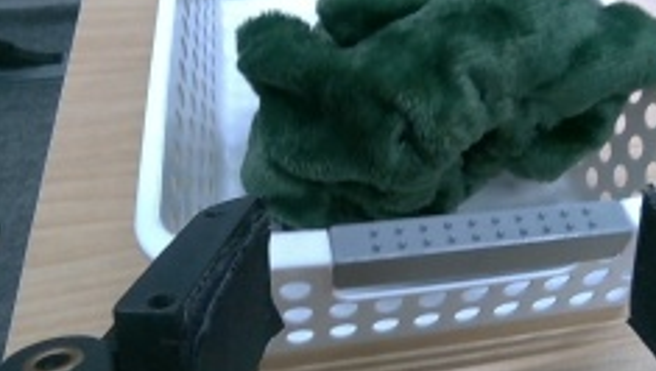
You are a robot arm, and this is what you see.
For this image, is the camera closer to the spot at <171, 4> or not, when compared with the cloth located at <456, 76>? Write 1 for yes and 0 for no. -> 0
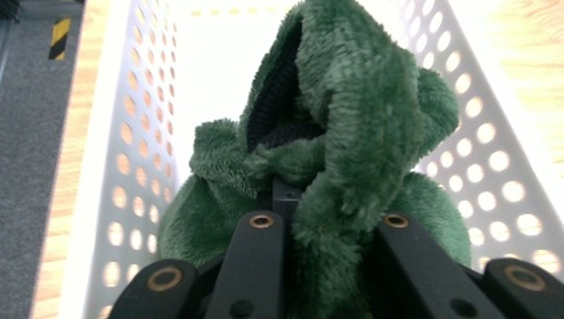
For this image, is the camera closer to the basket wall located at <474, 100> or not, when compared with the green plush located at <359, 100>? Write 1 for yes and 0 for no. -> 0
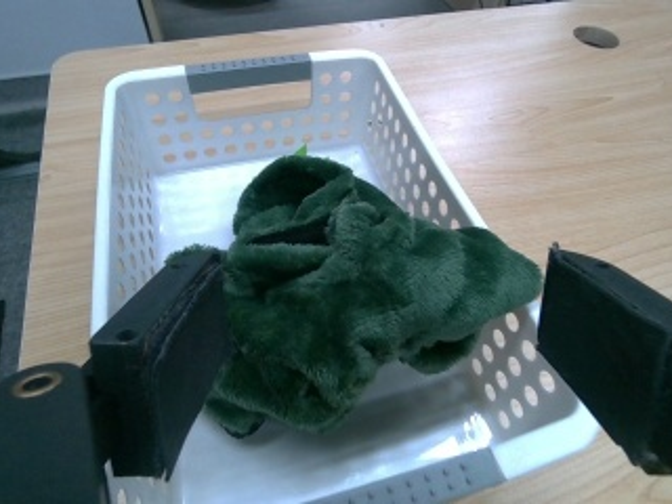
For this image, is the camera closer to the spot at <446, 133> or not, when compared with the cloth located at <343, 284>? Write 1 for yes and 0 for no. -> 0
